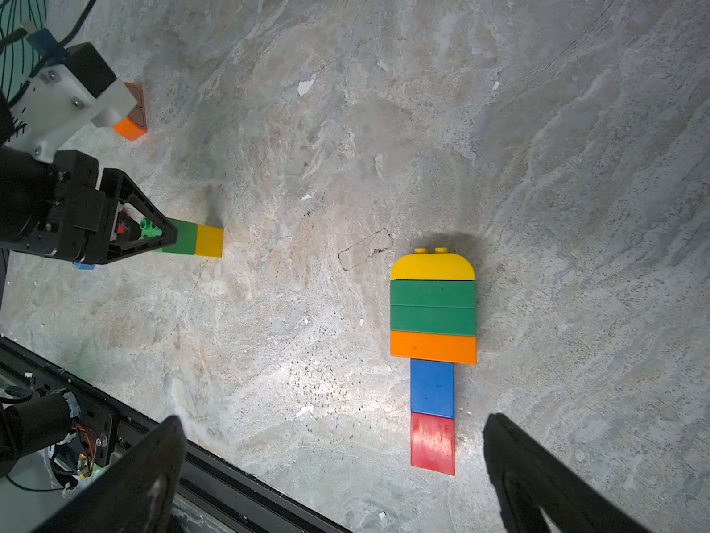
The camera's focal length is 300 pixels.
gripper pushed 20 cm where it points... still short of the blue oblong lego brick at (432, 375)? True or false?
false
Which way is the blue oblong lego brick at (432, 375) from the fingertips, left or right, and how far (cm)? A rough figure will do. Leave out the unit. Count right as positive.
8
